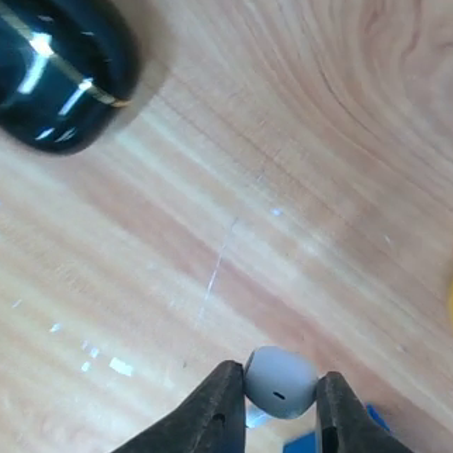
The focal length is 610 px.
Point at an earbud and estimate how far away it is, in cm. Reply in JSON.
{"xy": [279, 373], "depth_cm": 13.6}
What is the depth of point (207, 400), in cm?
11.8
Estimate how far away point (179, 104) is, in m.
0.169
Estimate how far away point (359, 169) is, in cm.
17.6
